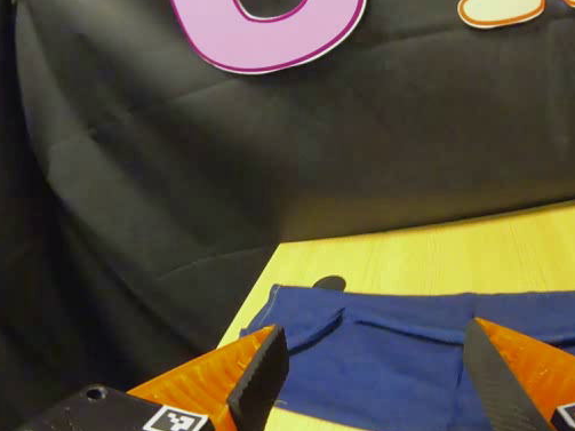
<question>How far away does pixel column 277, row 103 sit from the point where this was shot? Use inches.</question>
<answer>18.7 inches.</answer>
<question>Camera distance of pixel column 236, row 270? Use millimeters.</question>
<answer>699 millimeters.</answer>
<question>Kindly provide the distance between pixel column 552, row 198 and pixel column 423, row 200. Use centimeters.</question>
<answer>21.2 centimeters.</answer>
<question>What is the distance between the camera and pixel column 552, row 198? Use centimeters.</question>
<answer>45.5 centimeters.</answer>
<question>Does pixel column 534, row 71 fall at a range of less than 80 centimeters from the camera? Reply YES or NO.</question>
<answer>YES.</answer>
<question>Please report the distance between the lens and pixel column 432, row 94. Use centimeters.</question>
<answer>40.8 centimeters.</answer>
